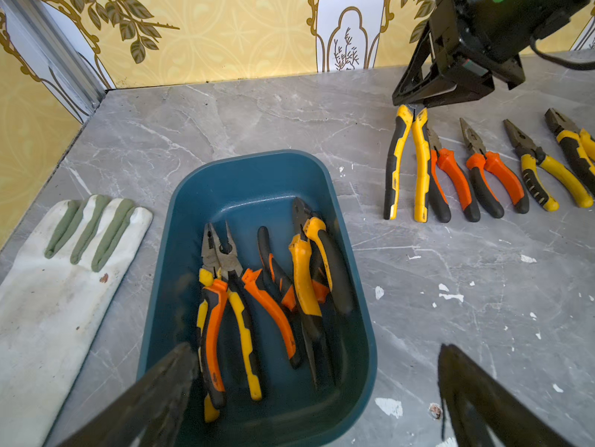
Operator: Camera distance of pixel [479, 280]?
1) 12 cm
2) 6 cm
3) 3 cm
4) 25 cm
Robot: 4
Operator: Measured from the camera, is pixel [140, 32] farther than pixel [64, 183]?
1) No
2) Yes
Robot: 2
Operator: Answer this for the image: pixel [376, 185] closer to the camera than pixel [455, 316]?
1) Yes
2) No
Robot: 2
